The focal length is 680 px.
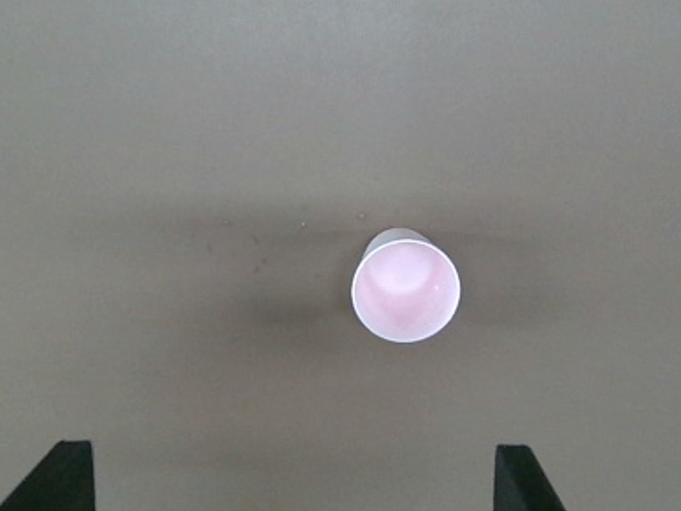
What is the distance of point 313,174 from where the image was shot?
1.821 ft

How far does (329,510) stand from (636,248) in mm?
353

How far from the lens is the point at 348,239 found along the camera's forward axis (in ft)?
1.86

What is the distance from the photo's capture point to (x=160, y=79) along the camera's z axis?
537 mm

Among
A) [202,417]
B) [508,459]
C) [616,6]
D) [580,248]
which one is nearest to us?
[508,459]

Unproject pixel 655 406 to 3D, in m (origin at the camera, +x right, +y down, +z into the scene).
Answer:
(0.274, 0.131, 0.601)

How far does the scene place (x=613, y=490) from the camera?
621mm

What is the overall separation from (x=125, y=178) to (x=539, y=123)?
1.120 ft

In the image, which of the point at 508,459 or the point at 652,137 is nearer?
the point at 508,459

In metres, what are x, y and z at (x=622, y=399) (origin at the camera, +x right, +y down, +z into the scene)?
(0.245, 0.124, 0.600)

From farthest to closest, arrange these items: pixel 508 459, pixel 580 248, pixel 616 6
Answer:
pixel 580 248 > pixel 616 6 > pixel 508 459

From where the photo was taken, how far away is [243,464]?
2.028ft

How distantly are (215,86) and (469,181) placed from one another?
8.67 inches

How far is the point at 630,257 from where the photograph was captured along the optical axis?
0.57 m

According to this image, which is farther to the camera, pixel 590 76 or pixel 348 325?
pixel 348 325

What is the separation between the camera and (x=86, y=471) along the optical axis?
0.15 metres

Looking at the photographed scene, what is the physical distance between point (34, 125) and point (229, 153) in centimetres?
16.1

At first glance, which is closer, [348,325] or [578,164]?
[578,164]

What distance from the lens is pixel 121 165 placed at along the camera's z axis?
555 mm

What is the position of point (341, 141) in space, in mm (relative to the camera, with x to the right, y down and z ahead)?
(1, -93, 548)

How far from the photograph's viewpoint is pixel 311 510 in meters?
0.63

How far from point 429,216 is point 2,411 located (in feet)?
1.35

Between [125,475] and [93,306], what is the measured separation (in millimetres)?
158
